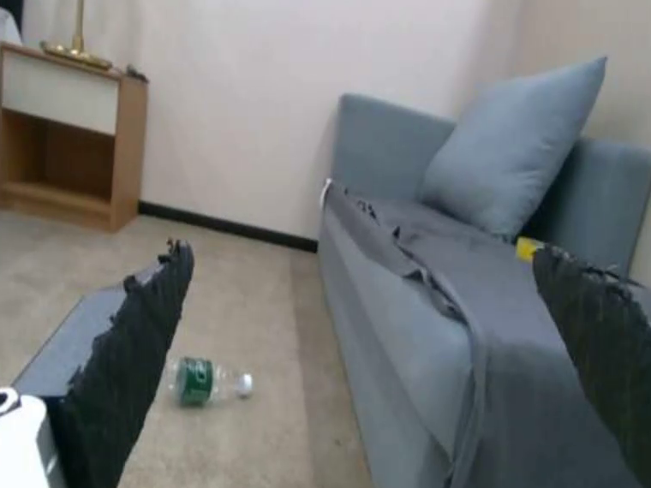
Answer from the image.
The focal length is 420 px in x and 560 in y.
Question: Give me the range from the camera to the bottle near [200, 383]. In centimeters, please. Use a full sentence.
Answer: From the viewpoint of this photo, the bottle near [200, 383] is 79.2 centimeters away.

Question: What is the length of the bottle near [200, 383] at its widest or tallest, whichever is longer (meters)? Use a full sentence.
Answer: The overall length of the bottle near [200, 383] works out to 0.158 meters.

